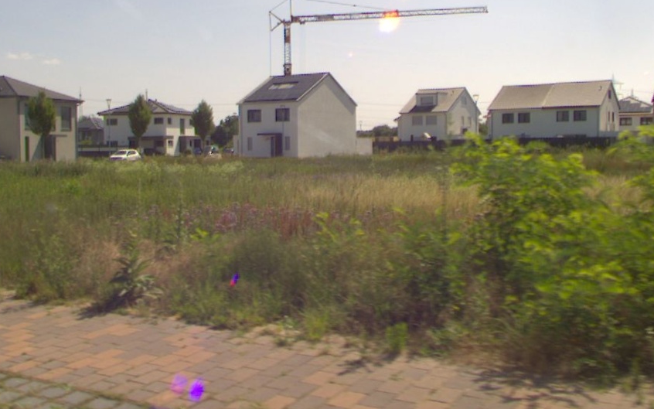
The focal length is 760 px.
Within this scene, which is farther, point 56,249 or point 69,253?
point 56,249

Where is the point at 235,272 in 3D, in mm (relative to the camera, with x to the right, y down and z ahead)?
(-852, 596, 6958)

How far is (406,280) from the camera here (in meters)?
6.06

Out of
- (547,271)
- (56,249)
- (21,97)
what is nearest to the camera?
(547,271)

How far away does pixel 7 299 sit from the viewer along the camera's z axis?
23.6 feet

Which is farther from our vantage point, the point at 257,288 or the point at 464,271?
the point at 257,288

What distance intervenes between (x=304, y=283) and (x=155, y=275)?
1589mm

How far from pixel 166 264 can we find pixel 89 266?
0.76m

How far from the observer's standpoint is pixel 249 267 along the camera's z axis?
6.82 meters

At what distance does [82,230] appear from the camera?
28.4 feet

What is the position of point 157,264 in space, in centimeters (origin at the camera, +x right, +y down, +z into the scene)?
(-172, 58, 762)

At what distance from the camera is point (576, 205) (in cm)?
647

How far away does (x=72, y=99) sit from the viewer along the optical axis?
244 ft

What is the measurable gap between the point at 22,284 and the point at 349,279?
339 cm

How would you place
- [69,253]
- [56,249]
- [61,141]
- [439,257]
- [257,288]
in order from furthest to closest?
[61,141]
[56,249]
[69,253]
[257,288]
[439,257]

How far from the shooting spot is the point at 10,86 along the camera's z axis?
2694 inches

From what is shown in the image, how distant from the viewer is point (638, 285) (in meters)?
5.35

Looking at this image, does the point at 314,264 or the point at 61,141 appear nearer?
the point at 314,264

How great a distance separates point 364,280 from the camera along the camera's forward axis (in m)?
6.34

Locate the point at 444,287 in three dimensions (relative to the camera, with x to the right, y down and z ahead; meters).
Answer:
(0.84, 0.57, 5.61)

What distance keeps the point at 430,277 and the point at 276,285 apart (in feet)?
4.64

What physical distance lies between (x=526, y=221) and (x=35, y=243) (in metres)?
5.23

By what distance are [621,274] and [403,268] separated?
1.87 meters
